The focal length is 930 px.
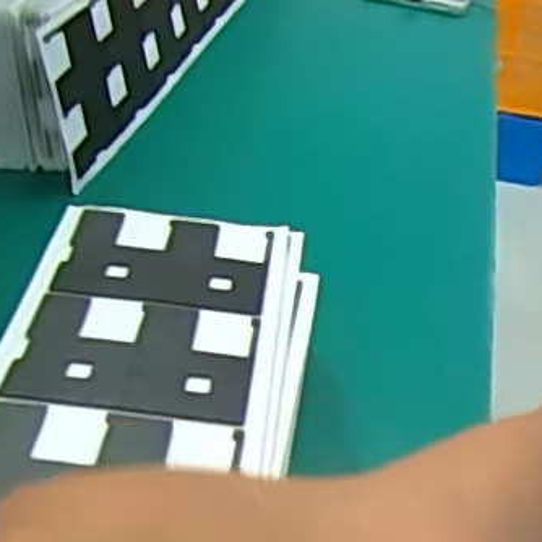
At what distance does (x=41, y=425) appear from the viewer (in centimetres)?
25.4

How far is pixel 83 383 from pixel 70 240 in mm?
69

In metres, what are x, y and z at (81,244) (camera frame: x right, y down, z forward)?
(-0.065, -0.009, 0.321)

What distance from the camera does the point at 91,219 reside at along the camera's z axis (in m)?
0.331

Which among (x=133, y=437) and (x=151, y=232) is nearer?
(x=133, y=437)

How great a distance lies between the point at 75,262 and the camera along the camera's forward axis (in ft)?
1.026

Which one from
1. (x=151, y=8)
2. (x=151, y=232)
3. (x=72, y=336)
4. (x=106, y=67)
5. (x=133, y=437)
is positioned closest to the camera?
(x=133, y=437)

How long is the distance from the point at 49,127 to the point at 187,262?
151 mm

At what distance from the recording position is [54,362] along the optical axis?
0.274m

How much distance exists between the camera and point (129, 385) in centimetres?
26.9

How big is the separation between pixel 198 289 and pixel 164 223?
40mm

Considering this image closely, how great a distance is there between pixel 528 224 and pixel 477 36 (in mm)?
1168

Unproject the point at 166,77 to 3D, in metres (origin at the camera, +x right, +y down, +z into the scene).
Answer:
(-0.058, -0.108, 0.510)

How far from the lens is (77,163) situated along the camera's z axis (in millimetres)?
430

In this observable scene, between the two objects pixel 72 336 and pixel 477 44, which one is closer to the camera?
pixel 72 336

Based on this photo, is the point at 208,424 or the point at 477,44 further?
the point at 477,44

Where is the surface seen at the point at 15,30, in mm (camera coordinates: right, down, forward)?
(-111, -105, 400)

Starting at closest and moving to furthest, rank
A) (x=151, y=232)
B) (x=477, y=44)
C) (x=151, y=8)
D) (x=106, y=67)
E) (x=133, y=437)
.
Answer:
1. (x=133, y=437)
2. (x=151, y=232)
3. (x=106, y=67)
4. (x=151, y=8)
5. (x=477, y=44)

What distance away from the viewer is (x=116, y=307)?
0.296 meters

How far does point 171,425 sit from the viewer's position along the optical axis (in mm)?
259

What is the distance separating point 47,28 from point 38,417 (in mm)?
202

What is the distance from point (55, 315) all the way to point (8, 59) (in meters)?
0.170

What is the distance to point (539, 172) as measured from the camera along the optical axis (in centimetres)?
177.0
